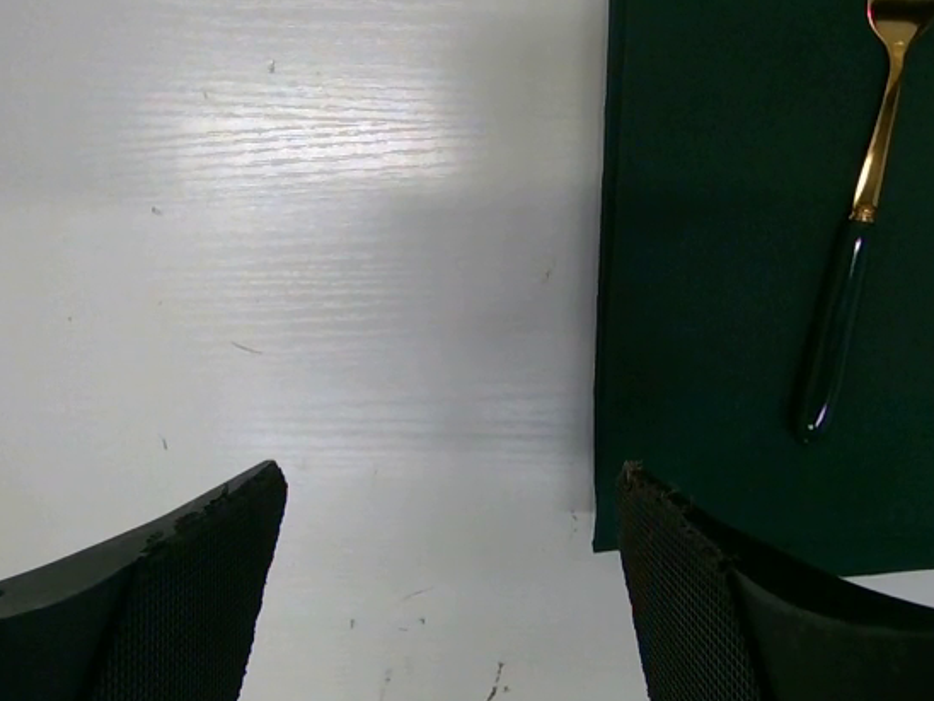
gripper opening for the dark green handle at <837, 306>:
1.4 cm
the dark green handle at <837, 306> major axis length:
8.2 cm
